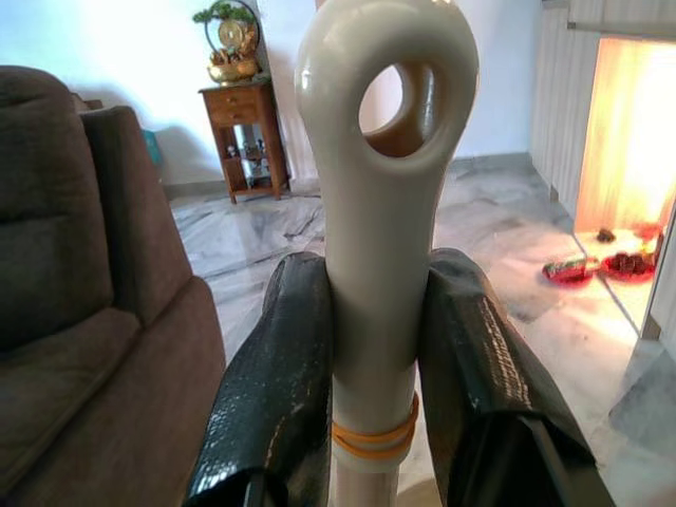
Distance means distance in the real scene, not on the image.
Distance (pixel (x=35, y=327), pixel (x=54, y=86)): 15.9 inches
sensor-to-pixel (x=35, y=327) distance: 28.7 inches
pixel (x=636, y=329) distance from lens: 46.3 inches
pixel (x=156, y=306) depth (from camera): 30.3 inches
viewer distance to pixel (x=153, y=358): 29.3 inches
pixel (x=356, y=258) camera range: 3.0 inches
